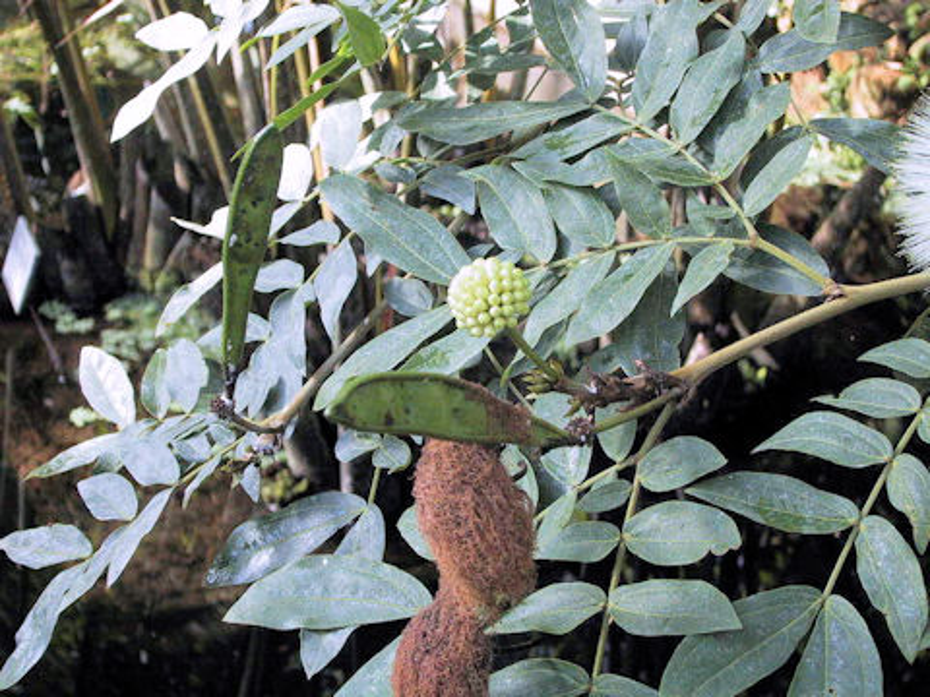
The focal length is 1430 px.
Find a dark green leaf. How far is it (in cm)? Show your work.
Pixel: (320, 589)
Opposite edges: (229, 608), (423, 587)
Size in the image = √((423 − 229)² + (608 − 587)²) = 195 px
Physical size ≈ 4.8 cm
Distance = focal length × physical size / size in the image = 1430 × 4.8 / 195 = 35.2 cm
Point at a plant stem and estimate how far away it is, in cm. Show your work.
Pixel: (622, 545)
Opposite edges: (591, 678), (667, 403)
Size in the image = √((667 − 591)² + (678 − 403)²) = 285 px
Physical size ≈ 7.4 cm
Distance = focal length × physical size / size in the image = 1430 × 7.4 / 285 = 37.1 cm
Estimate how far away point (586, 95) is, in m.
0.416
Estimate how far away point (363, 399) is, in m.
0.263
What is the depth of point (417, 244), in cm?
37.5
